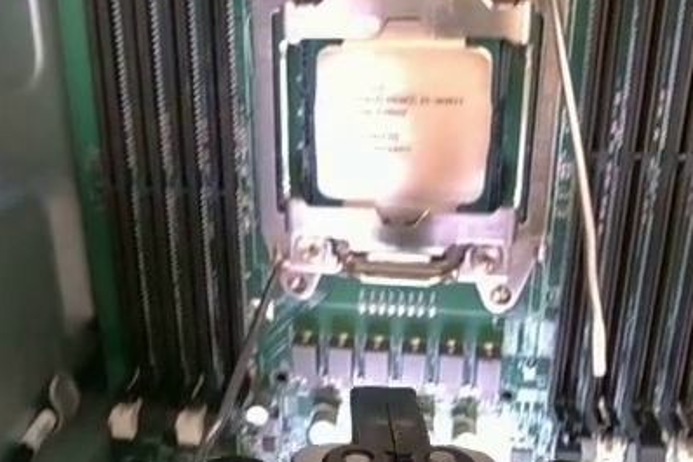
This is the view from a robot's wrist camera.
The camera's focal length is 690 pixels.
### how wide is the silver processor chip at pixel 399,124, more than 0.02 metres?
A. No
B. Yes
B. Yes

